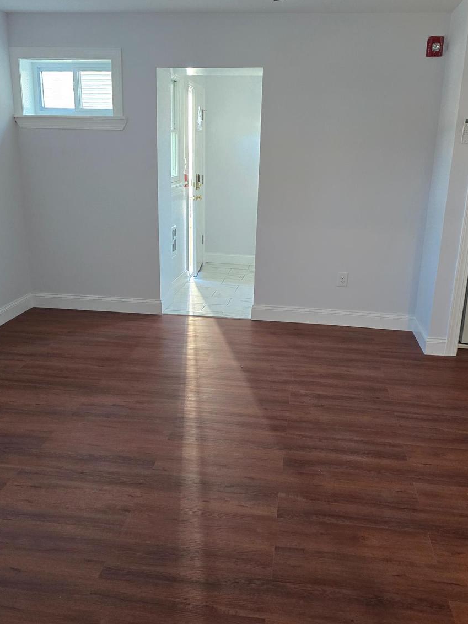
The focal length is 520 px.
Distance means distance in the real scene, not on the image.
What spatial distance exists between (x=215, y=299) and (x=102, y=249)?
127 centimetres

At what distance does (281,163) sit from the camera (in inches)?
170

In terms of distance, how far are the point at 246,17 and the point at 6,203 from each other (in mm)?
2469

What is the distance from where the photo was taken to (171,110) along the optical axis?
4793 millimetres

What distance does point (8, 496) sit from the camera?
2306mm

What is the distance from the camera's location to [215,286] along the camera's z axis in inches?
230

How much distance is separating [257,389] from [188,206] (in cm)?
317

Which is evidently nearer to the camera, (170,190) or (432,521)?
(432,521)

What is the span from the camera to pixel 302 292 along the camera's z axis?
461cm

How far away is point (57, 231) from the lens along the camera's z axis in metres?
4.69

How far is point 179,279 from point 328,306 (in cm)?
185

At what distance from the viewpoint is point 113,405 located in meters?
3.10

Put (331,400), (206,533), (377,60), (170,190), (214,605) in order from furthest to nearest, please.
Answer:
(170,190), (377,60), (331,400), (206,533), (214,605)

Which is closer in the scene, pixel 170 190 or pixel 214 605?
pixel 214 605

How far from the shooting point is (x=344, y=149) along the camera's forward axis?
166 inches

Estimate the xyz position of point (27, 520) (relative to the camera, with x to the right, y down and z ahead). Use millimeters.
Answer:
(-858, 867, 2163)

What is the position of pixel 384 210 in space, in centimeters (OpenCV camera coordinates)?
(124, -84, 431)

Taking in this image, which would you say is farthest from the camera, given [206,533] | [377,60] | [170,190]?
[170,190]

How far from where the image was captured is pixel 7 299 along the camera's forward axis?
454cm

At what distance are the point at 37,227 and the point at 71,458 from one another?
109 inches

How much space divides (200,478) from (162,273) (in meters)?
2.62

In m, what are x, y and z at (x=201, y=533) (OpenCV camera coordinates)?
(-0.13, 0.90, 2.12)

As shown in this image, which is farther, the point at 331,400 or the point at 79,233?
the point at 79,233
